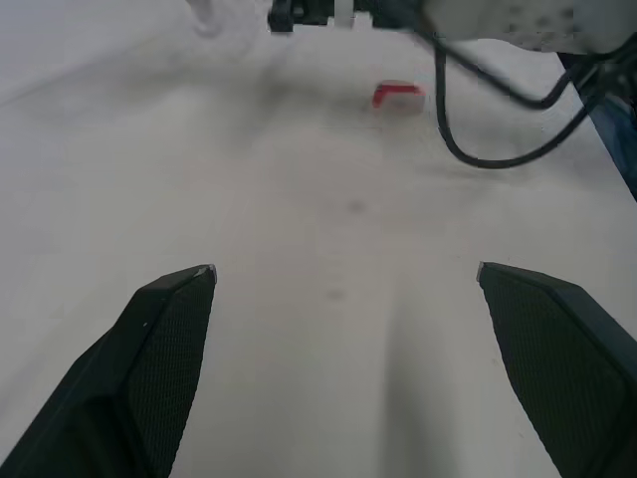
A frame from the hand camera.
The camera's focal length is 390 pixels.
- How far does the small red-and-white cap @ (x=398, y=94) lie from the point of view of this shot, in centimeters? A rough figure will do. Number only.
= 34
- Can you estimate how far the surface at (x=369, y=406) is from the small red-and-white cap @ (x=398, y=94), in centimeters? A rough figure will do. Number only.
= 27
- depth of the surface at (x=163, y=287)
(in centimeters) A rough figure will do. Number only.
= 8
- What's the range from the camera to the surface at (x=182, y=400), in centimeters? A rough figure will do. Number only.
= 8
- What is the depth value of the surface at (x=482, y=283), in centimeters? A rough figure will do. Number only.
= 10
